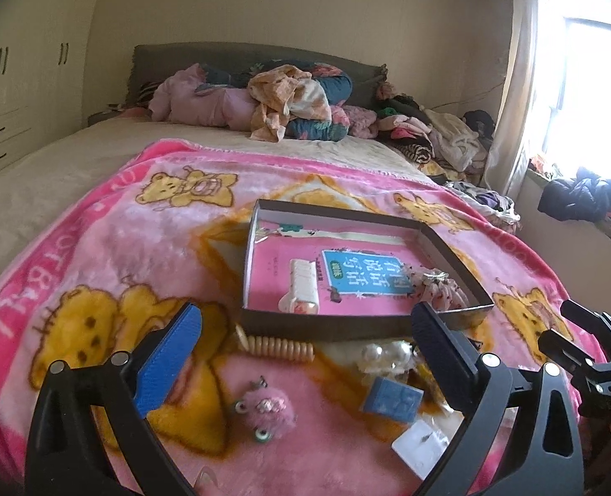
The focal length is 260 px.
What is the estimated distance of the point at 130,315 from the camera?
20.3cm

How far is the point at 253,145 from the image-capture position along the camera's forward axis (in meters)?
0.899

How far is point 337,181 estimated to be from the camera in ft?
2.063

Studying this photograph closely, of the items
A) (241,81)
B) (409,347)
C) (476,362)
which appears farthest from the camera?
(241,81)

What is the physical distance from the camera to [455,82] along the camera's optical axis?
6.139ft

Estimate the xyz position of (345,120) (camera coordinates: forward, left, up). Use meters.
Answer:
(1.163, -0.200, 0.635)

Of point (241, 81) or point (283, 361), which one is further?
point (241, 81)

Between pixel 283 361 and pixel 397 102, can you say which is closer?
pixel 283 361

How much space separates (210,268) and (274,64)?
1510mm

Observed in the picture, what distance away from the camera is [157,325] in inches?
8.03

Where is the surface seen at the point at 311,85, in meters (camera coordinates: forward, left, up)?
(1.072, -0.030, 0.789)

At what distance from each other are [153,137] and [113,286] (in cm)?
92.2

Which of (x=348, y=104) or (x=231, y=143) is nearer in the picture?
(x=231, y=143)

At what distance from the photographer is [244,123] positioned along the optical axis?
1096 mm

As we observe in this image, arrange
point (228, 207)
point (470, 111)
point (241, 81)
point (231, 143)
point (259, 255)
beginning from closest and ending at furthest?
point (259, 255)
point (228, 207)
point (231, 143)
point (241, 81)
point (470, 111)

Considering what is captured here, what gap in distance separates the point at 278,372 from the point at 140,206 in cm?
36.2

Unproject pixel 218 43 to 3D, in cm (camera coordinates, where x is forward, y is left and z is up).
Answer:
(150.7, 70.4, 164.8)

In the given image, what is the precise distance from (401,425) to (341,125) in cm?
127.0

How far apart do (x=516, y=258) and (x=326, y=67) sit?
1368mm

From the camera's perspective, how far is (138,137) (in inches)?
33.32

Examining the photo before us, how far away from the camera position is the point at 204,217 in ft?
1.250

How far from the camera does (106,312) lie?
0.195m

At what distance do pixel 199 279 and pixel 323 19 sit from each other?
2.378 meters
